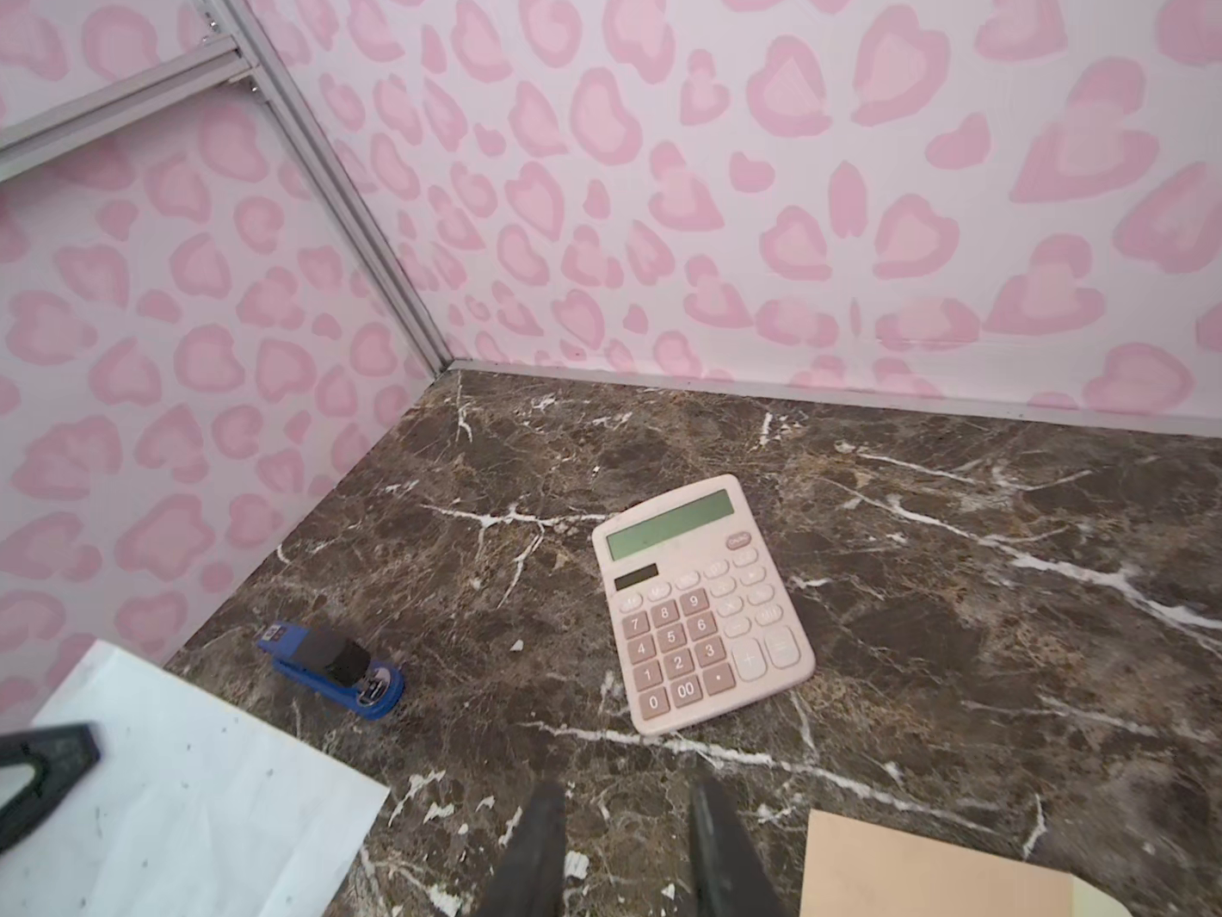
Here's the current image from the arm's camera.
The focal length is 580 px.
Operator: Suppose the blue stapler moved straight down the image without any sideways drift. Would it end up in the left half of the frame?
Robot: yes
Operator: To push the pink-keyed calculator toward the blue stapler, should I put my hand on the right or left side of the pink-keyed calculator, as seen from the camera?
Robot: right
